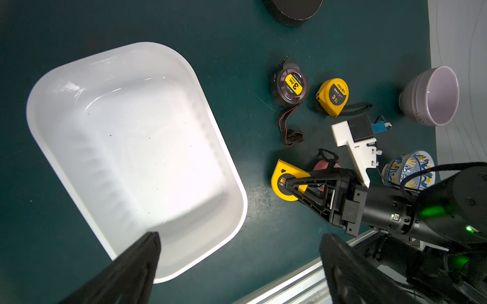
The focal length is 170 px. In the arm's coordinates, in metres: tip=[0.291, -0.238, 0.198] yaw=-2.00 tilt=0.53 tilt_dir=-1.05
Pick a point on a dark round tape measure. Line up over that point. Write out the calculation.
Dark round tape measure: pixel (288, 82)
Going straight down, the gripper lands at: (203, 176)
Error right in the picture ≈ 0.128 m
Error up in the picture ≈ 0.138 m
Picture right, in the arm's axes = (cos(yaw), sin(yaw)) = (cos(-2.00), sin(-2.00)) = (-0.416, -0.909)
Picture up, in the arm's axes = (-sin(yaw), cos(yaw)) = (0.909, -0.416)
Move = error right × picture right + error up × picture up = 0.128 × (-0.416, -0.909) + 0.138 × (0.909, -0.416) = (0.072, -0.174) m
Goal = tip + move = (0.291, -0.238) + (0.072, -0.174) = (0.363, -0.412) m
Distance to move = √(0.072² + (-0.174)²) = 0.188 m
Lined up before moving (within 0.02 m)? 0.188 ≥ 0.02, so no
